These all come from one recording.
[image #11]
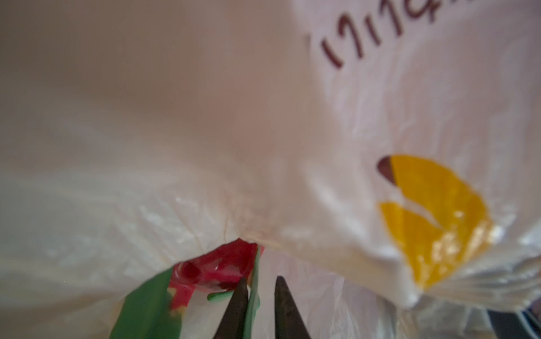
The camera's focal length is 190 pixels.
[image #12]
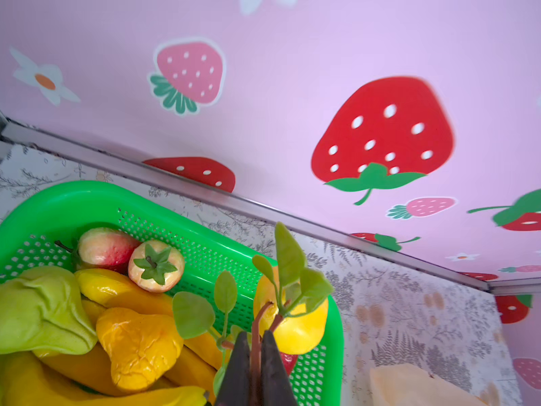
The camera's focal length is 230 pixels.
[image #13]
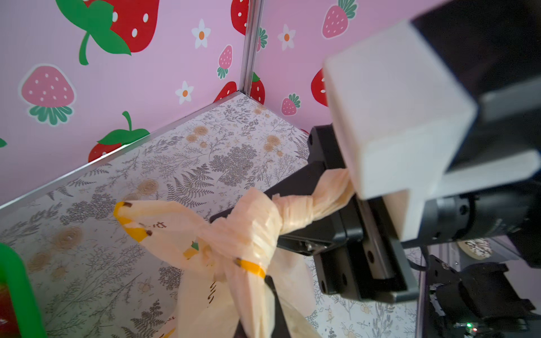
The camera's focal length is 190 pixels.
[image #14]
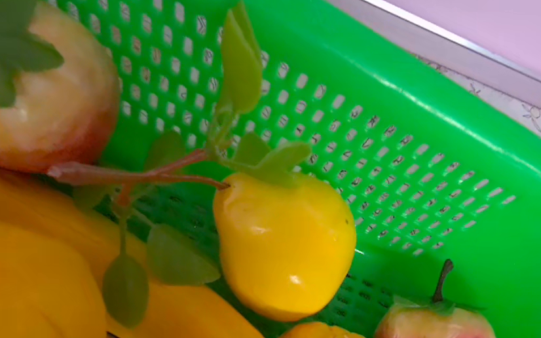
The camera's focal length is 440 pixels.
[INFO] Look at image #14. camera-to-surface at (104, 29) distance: 7.0 inches
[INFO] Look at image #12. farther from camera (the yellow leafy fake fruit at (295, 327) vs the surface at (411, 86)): the surface at (411, 86)
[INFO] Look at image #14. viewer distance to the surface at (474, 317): 7.0 inches
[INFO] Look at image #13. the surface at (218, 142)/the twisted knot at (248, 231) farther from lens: the surface at (218, 142)
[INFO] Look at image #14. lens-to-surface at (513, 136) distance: 6.3 inches
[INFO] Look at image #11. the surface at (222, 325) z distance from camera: 2.6 inches
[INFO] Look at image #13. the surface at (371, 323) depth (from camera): 13.9 inches
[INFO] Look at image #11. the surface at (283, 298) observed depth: 3.0 inches
